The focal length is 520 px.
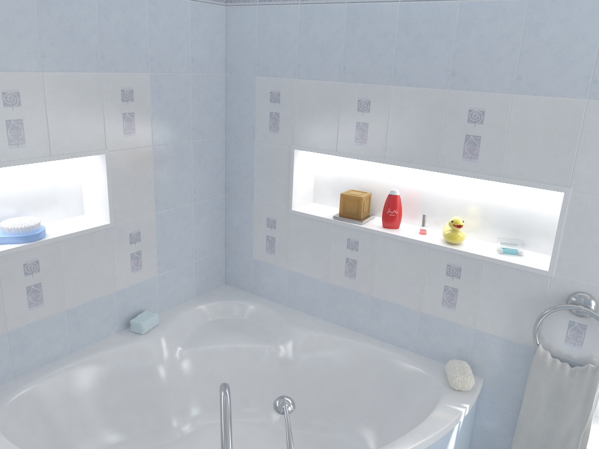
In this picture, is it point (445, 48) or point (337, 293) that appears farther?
point (337, 293)

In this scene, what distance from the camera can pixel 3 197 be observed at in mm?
2135

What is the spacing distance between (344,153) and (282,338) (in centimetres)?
99

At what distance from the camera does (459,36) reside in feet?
6.67

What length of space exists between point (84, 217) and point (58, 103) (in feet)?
1.92

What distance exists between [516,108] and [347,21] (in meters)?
0.83

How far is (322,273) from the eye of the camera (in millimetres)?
2686

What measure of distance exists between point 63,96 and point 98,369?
119 centimetres

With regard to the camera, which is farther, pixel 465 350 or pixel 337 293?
pixel 337 293

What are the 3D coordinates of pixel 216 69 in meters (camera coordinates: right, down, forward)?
(-0.43, -0.81, 2.70)

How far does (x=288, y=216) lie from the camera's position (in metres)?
2.73

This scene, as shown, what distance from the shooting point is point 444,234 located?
2.29 metres

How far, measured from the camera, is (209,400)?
2591mm

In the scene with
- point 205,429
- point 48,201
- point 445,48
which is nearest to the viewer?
point 445,48

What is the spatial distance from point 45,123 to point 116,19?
21.1 inches

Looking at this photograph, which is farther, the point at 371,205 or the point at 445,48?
the point at 371,205

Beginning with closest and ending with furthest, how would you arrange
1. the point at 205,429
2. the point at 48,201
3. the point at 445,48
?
1. the point at 445,48
2. the point at 48,201
3. the point at 205,429

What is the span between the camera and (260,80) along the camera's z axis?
264 cm

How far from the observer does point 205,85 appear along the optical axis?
2.66 metres

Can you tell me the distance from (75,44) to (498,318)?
2.06 metres

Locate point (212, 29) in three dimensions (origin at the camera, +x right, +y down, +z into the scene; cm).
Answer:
(-44, -98, 262)

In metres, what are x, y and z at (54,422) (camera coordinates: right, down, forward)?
(-1.02, 0.83, 2.16)

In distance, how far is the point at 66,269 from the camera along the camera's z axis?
223 cm
